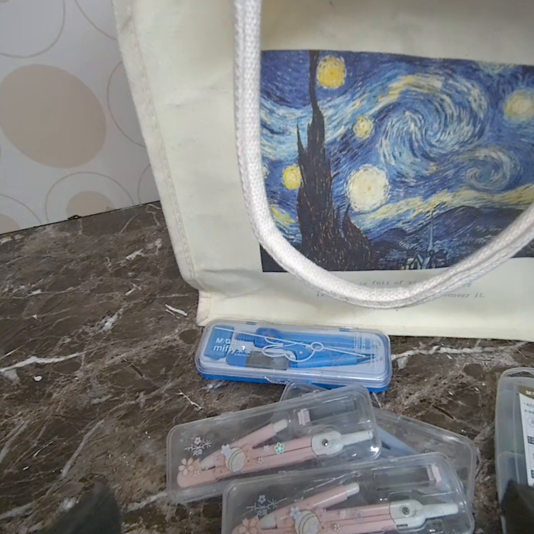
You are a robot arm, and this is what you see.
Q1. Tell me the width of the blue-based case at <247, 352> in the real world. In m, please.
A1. 0.045

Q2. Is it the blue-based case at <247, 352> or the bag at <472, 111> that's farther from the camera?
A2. blue-based case

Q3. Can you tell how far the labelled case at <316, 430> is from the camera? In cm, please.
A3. 24.8

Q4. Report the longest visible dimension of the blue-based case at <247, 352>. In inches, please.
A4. 6.1

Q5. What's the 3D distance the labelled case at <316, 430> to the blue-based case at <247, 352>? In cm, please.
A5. 9.1

